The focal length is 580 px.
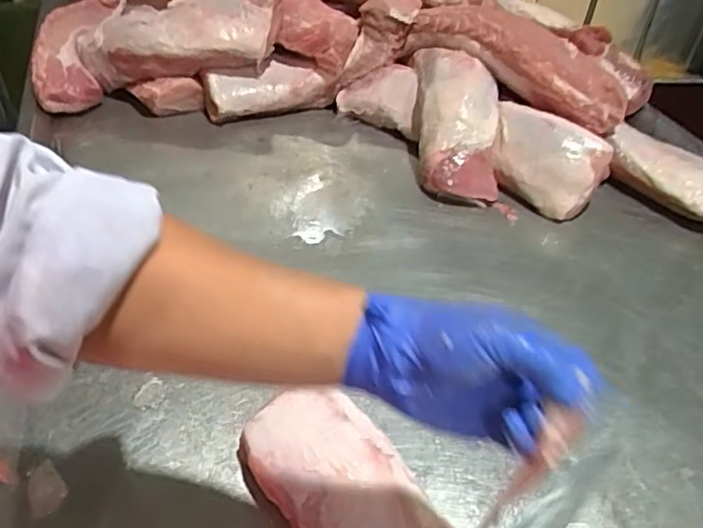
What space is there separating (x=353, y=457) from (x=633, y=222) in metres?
0.64

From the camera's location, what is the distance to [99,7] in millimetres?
1162

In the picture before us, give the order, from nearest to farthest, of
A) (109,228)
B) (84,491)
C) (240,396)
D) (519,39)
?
(109,228) < (84,491) < (240,396) < (519,39)

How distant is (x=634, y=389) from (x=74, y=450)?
1.928 feet

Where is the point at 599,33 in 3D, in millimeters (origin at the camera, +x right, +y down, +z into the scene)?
(452, -419, 1048)

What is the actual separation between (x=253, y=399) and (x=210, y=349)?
11.40 inches

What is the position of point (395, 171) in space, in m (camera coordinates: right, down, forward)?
(0.073, -0.155, 0.964)

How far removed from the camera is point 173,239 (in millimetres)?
325

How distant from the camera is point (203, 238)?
33.5 centimetres

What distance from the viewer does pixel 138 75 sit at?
101.2cm

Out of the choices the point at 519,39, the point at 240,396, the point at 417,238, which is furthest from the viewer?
the point at 519,39

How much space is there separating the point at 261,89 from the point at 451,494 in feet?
2.47

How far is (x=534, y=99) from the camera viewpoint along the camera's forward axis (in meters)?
0.99

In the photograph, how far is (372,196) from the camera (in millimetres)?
907

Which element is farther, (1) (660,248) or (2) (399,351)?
(1) (660,248)

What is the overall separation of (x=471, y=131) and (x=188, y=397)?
57.5cm

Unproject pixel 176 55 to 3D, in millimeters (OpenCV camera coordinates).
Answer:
(-294, -351, 971)

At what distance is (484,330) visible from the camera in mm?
308

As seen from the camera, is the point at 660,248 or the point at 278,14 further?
the point at 278,14

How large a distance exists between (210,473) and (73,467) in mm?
122

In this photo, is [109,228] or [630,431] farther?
[630,431]

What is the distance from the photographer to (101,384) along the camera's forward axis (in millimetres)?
600

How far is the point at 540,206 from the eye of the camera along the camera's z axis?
88.4cm
